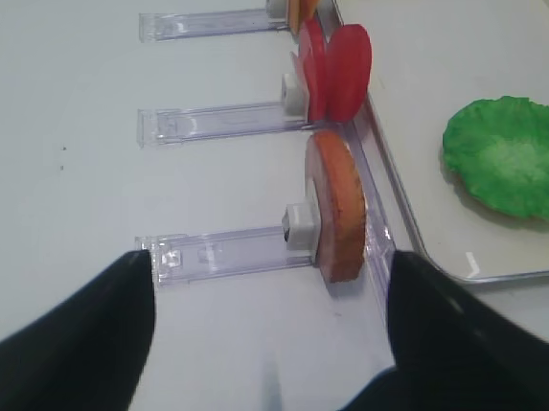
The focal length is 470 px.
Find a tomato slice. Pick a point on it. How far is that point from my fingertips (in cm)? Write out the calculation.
Where the fingertips would meet: at (271, 267), depth ≈ 12.1 cm
Tomato slice: at (348, 49), depth ≈ 36.5 cm
Ahead = object depth - fingertip depth = 36.5 - 12.1 = 24.4 cm
Right of the fingertips ≈ 6.2 cm
Down from the fingertips ≈ -11.4 cm
Distance = √(ahead² + right² + down²) = √(24.4² + 6.2² + (-11.4)²) = 27.6 cm
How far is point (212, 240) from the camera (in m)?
0.348
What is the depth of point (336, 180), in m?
0.263
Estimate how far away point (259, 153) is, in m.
0.396
